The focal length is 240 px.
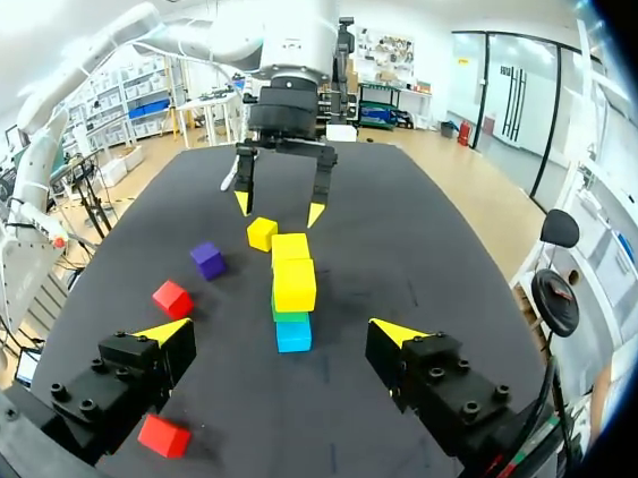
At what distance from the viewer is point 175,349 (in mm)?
72

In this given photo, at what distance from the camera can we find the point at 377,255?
0.321 meters

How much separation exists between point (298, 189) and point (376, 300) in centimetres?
26.2

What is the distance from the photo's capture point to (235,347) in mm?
210

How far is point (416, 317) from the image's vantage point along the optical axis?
0.247 metres

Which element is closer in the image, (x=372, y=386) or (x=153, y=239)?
(x=372, y=386)

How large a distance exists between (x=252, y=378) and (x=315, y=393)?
0.195ft

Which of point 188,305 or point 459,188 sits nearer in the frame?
point 188,305

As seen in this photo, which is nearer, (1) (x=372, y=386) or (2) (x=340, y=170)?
(1) (x=372, y=386)

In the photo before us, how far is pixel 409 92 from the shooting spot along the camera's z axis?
3.588 metres

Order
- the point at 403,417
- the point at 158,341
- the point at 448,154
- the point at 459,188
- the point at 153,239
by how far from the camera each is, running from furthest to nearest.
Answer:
the point at 448,154 → the point at 459,188 → the point at 153,239 → the point at 403,417 → the point at 158,341

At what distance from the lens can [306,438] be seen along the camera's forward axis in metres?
0.148

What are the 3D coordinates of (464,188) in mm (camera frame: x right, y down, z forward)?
(1598, -537, 2232)

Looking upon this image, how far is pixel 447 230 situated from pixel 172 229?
460mm

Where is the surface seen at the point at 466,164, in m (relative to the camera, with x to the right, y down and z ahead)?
(2.106, -1.022, 2.802)

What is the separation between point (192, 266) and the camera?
284mm

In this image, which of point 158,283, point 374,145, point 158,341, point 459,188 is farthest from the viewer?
point 459,188

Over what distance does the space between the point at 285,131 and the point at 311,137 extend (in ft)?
0.148

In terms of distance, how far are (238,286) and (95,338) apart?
8.11 inches

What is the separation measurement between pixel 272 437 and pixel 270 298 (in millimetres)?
152

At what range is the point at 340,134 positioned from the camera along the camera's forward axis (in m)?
2.420

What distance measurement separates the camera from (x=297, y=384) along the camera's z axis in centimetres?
18.7

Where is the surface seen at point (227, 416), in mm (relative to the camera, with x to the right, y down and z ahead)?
(-74, 156, 155)
